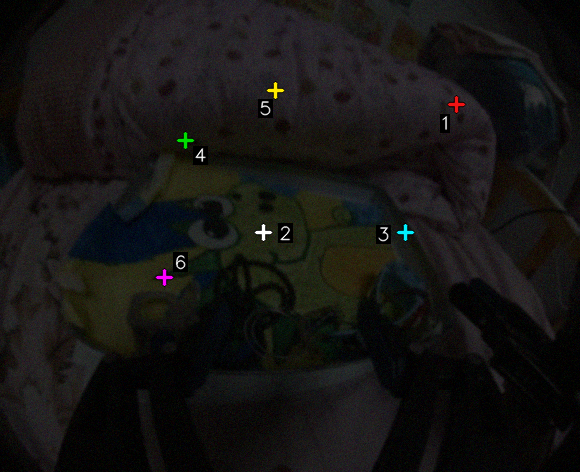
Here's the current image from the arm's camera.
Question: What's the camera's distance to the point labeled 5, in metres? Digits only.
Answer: 0.189

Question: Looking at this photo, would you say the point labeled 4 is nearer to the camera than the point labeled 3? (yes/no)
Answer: yes

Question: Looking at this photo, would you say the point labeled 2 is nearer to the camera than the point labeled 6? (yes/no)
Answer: no

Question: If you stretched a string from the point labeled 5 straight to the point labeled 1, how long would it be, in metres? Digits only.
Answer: 0.262

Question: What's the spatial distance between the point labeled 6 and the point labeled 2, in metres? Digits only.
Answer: 0.115

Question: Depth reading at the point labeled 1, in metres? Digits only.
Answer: 0.207

